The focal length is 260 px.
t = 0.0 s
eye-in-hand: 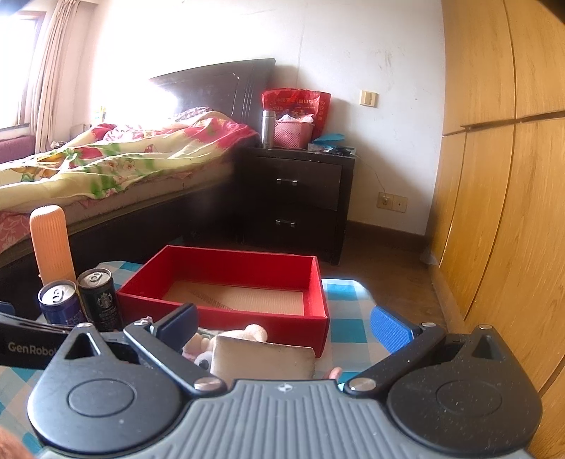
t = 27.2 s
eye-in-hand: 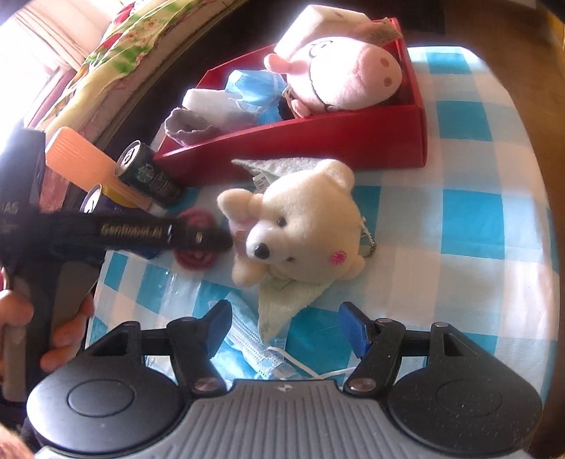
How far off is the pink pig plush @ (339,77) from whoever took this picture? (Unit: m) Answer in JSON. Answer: {"estimate_m": 0.136}
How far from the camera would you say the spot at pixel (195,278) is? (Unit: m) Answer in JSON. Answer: {"estimate_m": 0.270}
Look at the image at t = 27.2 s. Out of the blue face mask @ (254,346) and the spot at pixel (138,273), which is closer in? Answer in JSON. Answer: {"estimate": "blue face mask @ (254,346)"}
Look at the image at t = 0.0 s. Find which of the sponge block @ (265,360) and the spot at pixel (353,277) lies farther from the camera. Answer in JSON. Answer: {"estimate": "spot at pixel (353,277)"}
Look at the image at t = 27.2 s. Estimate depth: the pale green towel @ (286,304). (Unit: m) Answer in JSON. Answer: {"estimate_m": 0.199}
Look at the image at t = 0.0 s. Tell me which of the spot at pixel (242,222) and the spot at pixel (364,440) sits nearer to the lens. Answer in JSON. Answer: {"estimate": "spot at pixel (364,440)"}
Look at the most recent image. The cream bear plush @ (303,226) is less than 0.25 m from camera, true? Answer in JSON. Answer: {"estimate": true}
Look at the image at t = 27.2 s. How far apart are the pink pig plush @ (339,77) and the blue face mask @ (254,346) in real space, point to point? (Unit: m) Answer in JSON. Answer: {"estimate_m": 0.214}
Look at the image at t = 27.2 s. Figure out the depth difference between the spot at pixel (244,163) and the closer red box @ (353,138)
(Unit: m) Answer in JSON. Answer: {"estimate_m": 0.044}
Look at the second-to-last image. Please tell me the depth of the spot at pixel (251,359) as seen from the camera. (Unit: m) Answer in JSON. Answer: {"estimate_m": 0.219}
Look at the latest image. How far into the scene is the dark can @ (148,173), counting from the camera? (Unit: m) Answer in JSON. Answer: {"estimate_m": 0.278}
